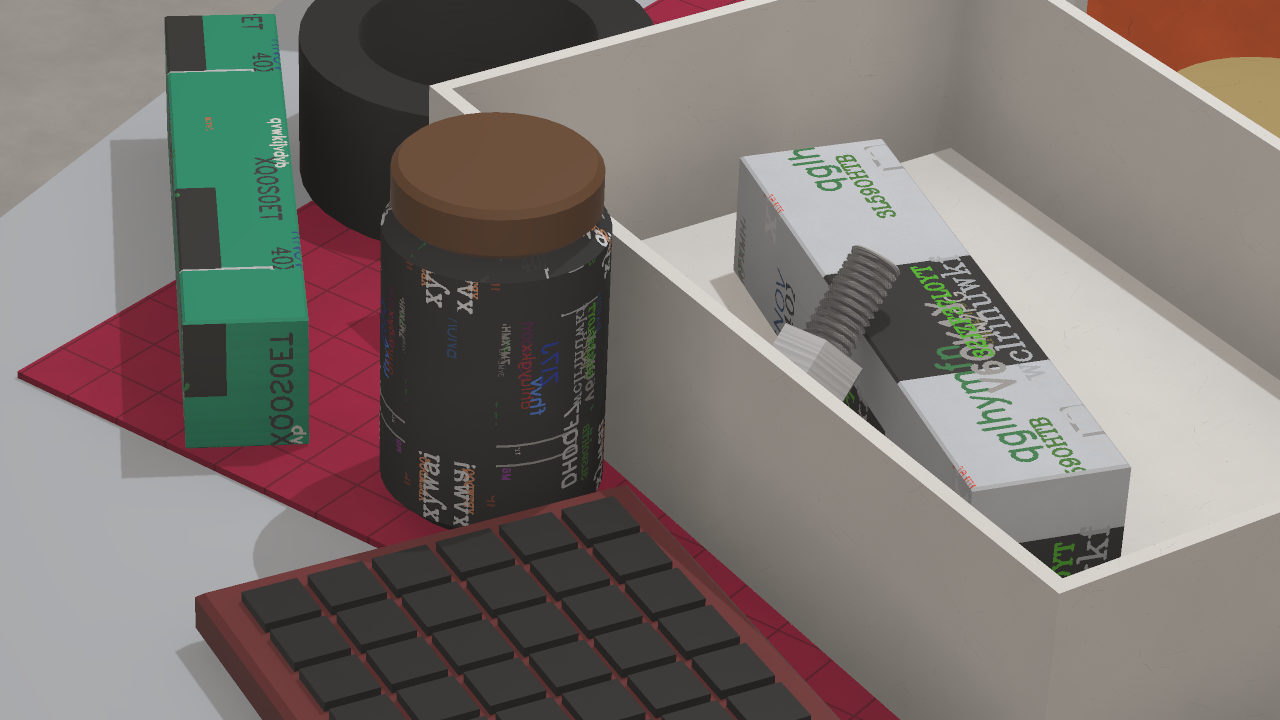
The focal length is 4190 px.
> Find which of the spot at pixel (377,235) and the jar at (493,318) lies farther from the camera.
the spot at pixel (377,235)
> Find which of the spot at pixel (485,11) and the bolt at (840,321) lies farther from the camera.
the spot at pixel (485,11)
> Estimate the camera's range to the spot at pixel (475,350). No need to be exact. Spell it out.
one hundred thirteen centimetres
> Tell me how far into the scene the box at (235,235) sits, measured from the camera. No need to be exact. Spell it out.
one hundred twenty-two centimetres
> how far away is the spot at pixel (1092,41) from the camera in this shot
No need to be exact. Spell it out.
one hundred twenty-eight centimetres
